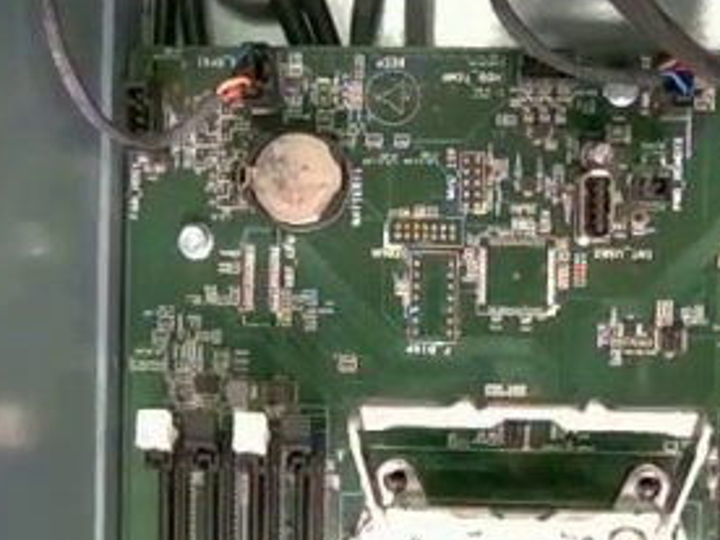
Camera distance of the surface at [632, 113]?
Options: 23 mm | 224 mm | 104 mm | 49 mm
224 mm
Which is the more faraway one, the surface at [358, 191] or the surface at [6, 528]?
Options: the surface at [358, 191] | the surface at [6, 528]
the surface at [358, 191]
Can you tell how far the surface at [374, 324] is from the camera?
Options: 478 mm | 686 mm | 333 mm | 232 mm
232 mm
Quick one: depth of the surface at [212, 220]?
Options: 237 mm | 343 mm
237 mm
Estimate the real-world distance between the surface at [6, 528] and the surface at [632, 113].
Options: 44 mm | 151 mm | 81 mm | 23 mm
151 mm
